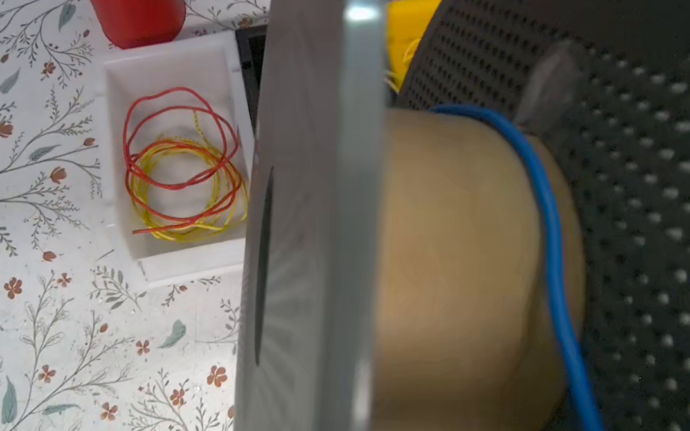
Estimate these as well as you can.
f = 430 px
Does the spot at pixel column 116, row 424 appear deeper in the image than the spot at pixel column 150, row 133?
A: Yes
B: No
B
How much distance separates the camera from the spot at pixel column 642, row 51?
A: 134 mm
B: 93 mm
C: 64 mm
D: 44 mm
B
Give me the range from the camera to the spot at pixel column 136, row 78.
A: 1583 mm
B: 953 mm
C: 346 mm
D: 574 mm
C
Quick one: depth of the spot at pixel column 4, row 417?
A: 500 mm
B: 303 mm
B
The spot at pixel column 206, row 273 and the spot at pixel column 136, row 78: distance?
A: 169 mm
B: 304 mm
A
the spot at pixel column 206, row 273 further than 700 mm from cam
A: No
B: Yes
A
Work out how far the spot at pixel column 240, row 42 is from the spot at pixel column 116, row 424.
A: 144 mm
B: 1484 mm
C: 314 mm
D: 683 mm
C
